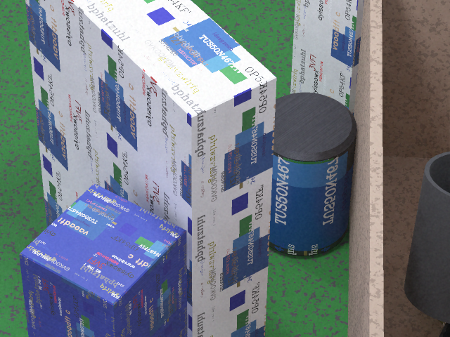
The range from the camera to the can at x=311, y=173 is 1179 mm.
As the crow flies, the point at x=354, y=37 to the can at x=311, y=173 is 154 mm.
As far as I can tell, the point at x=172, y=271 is 1012 mm from the camera.
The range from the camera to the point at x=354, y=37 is 1282 mm.
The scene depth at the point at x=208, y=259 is 1030 mm.
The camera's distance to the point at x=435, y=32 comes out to 1230 mm.
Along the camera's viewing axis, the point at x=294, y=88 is 1371 mm out.
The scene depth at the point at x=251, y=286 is 1079 mm.
